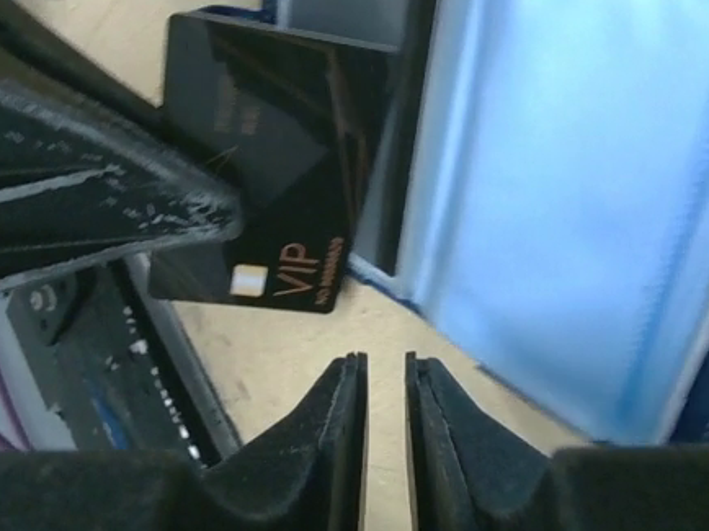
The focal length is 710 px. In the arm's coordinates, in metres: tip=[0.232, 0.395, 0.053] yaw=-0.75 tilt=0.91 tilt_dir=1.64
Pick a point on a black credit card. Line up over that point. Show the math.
Black credit card: pixel (275, 93)
Spot straight below the gripper: (480, 341)
Error right in the image: about -0.042 m
Error up in the image: about 0.059 m
Image right, in the arm's axes = (cos(yaw), sin(yaw)) = (cos(-0.75), sin(-0.75)) = (0.732, -0.682)
Image up, in the arm's axes = (-sin(yaw), cos(yaw)) = (0.682, 0.732)
Move = error right * image right + error up * image up = -0.042 * (0.732, -0.682) + 0.059 * (0.682, 0.732) = (0.009, 0.072) m
Target = tip + move = (0.232, 0.395) + (0.009, 0.072) = (0.241, 0.467) m
Distance to move = sqrt(0.009^2 + 0.072^2) = 0.073 m
Lined up before moving (within 0.02 m)? 0.073 >= 0.02, so no
